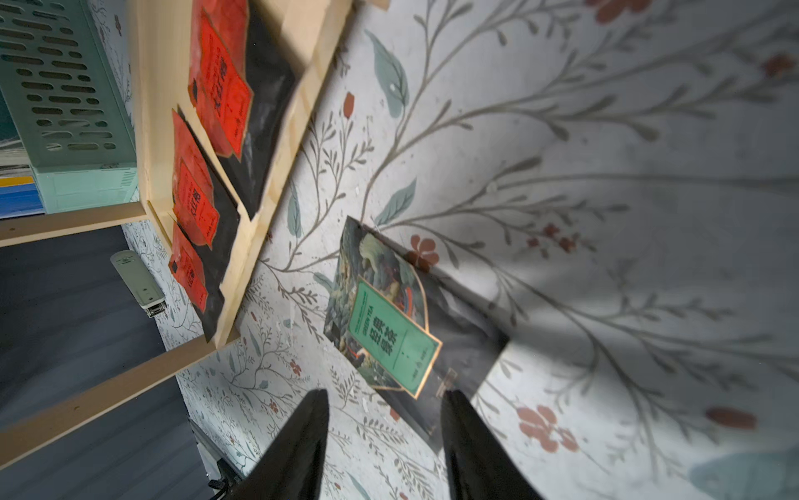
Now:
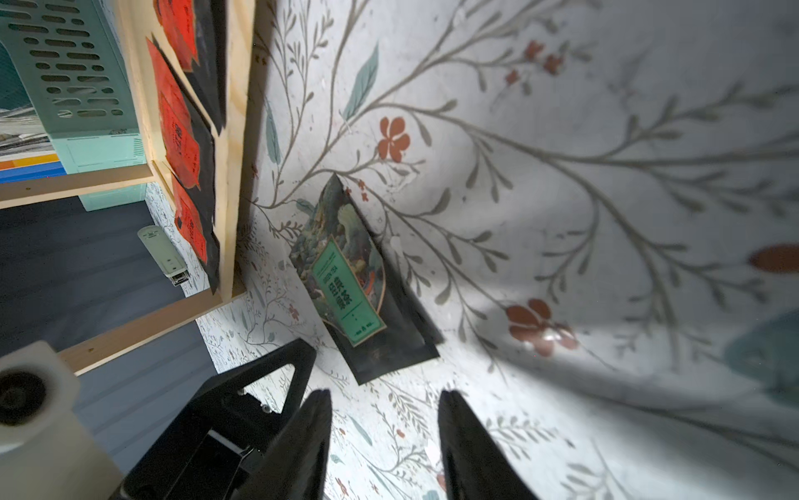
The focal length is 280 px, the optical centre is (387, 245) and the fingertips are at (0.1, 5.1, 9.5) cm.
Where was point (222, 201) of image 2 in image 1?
[237, 267]
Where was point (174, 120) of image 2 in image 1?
[193, 185]
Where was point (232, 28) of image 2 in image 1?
[282, 145]
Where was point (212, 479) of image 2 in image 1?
out of view
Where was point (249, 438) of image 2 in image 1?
out of view
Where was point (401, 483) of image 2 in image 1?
out of view
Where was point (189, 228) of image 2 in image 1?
[187, 276]
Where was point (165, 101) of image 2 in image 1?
[184, 167]
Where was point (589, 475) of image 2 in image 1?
out of view
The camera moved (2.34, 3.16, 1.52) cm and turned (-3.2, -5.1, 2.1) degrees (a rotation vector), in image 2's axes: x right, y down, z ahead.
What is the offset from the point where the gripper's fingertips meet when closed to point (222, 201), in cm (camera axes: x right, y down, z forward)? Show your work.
In image 1: (237, 267)
Lens distortion: small, but non-square pixels can throw off triangulation
Depth ~ 17.5 cm
Right of the camera ~ -10.3 cm
Down from the camera ~ -2.5 cm
From the fingertips = (right, down, depth) - fingertips = (-10.3, -2.5, 17.5) - (0.1, 5.1, 9.5) = (-10.4, -7.6, 8.0) cm
If I closed now, would that point be between the fingertips? no
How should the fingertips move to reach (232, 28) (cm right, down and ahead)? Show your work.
In image 1: (282, 145)
Lens distortion: small
With the camera's turn undone = (282, 145) rotated by (3.2, 5.1, -2.1) degrees = (304, 134)
Parallax in y = 134 - 28 = 106 px
Pixels from centre = 134 - 245 = -111 px
Depth = (focal length * move down - pixels from centre * move ahead) / parallax = (280 * 3.16 - (-111) * 1.52) / 106 = (884.8 - (-168.72)) / 106 = 1053.52 / 106 = 9.9 cm
Right of the camera ~ -5.5 cm
Down from the camera ~ -7.2 cm
From the fingertips = (right, down, depth) - fingertips = (-5.5, -7.2, 9.9) - (0.1, 5.1, 9.5) = (-5.6, -12.3, 0.4) cm
If I closed now, would that point be between the fingertips? no
